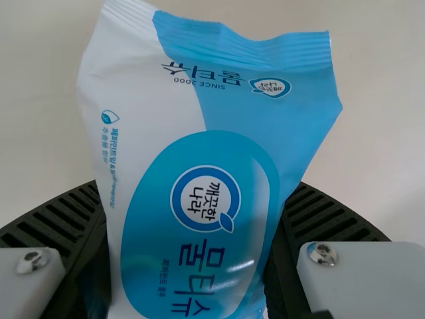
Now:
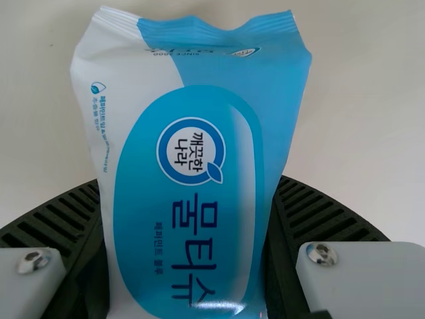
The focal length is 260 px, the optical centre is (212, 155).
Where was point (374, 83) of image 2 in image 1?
[370, 28]
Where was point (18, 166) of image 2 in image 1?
[81, 138]
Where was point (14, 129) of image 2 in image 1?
[75, 107]
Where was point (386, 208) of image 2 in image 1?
[396, 137]
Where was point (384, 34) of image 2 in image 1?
out of view
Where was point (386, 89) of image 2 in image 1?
[381, 31]
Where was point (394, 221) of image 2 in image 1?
[406, 148]
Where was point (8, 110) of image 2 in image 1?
[68, 92]
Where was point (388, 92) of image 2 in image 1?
[383, 33]
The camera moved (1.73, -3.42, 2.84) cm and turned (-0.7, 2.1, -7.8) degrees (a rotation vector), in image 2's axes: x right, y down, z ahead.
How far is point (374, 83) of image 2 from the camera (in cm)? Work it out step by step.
Same point in image 1: (370, 28)
Lens distortion: small
Without the rotation = (370, 28) rotated by (0.7, -2.1, 7.8) degrees = (374, 49)
Parallax in y = 49 - 83 = -34 px
Pixels from centre = 49 - 155 = -106 px
Depth = (focal length * move down - pixels from centre * move ahead) / parallax = (260 * (-3.42) - (-106) * 2.84) / (-34) = (-889.2 - (-301.04)) / (-34) = -588.16 / (-34) = 17.3 cm
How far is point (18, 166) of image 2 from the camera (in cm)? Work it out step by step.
Same point in image 1: (81, 138)
Lens distortion: small
Without the rotation = (81, 138) rotated by (0.7, -2.1, 7.8) degrees = (73, 116)
Parallax in x = 73 - 18 = 55 px
Pixels from centre = 73 - 212 = -139 px
Depth = (focal length * move right - pixels from centre * move ahead) / parallax = (260 * 1.73 - (-139) * 2.84) / 55 = (449.8 - (-394.76)) / 55 = 844.56 / 55 = 15.4 cm
